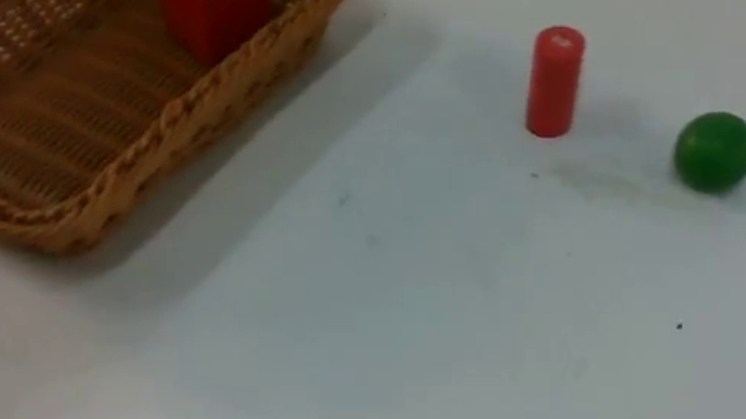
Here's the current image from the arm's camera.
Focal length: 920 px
To put the basket at (75, 103) dead centre, is aiming the camera a bit more to the left the correct fix?
A. yes
B. no
A. yes
Sliding the basket at (75, 103) straight sideways out of the frame, which way is the shorter trip, left or right?
A. right
B. left
B. left
Would a person facing the camera need to reach to their left to get the red cylinder at (560, 46)?
A. no
B. yes
B. yes
